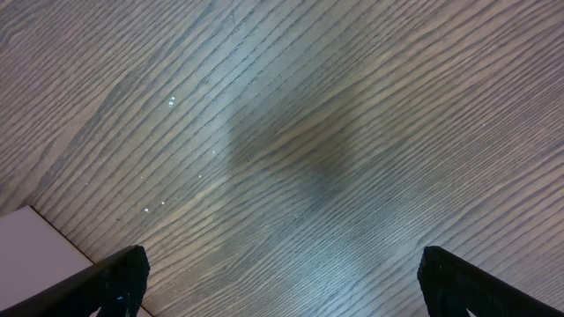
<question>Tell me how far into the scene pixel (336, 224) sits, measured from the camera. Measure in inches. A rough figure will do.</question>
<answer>11 inches</answer>
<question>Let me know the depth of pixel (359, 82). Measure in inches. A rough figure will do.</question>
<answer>10 inches</answer>
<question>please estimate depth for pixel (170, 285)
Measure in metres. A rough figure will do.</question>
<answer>0.29 metres</answer>
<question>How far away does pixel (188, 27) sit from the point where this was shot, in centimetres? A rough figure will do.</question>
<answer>24 centimetres</answer>
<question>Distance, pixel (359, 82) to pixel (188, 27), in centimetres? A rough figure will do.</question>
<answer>15 centimetres</answer>
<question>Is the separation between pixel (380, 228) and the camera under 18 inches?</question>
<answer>Yes</answer>
